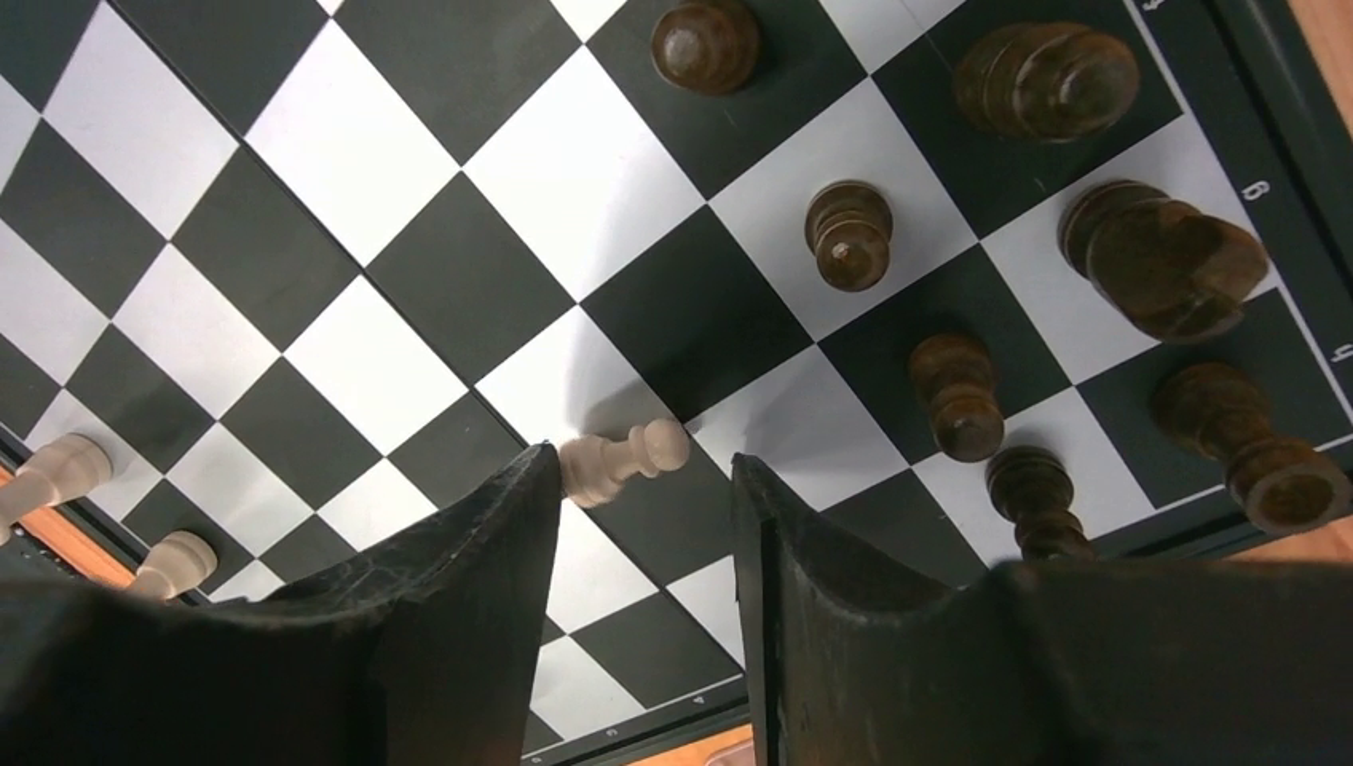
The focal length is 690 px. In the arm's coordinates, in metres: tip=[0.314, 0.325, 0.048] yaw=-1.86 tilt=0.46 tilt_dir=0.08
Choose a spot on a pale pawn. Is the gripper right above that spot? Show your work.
Pale pawn: pixel (599, 461)
Going straight down, the gripper lands at: (643, 460)
Offset right in the image ≈ -0.011 m
Offset up in the image ≈ -0.002 m
Image right, in the arm's axes = (cos(yaw), sin(yaw)) = (cos(-1.86), sin(-1.86)) = (-0.285, -0.958)
Image up, in the arm's axes = (-sin(yaw), cos(yaw)) = (0.958, -0.285)
Move = offset right · image right + offset up · image up = -0.011 · (-0.285, -0.958) + (-0.002) · (0.958, -0.285) = (0.001, 0.011) m
Goal = tip + move = (0.314, 0.325) + (0.001, 0.011) = (0.315, 0.336) m
Distance to move = √(0.001² + 0.011²) = 0.011 m
Lined up (within 0.02 m)? 0.011 < 0.02, so yes
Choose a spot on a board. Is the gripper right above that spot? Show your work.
Board: pixel (401, 248)
Going straight down, the gripper lands at: (643, 460)
Offset right in the image ≈ -0.055 m
Offset up in the image ≈ 0.043 m
Image right, in the arm's axes = (cos(yaw), sin(yaw)) = (cos(-1.86), sin(-1.86)) = (-0.285, -0.958)
Image up, in the arm's axes = (-sin(yaw), cos(yaw)) = (0.958, -0.285)
Move = offset right · image right + offset up · image up = -0.055 · (-0.285, -0.958) + 0.043 · (0.958, -0.285) = (0.057, 0.040) m
Goal = tip + move = (0.314, 0.325) + (0.057, 0.040) = (0.371, 0.365) m
Distance to move = √(0.057² + 0.040²) = 0.070 m
Lined up (within 0.02 m)? 0.070 ≥ 0.02, so no
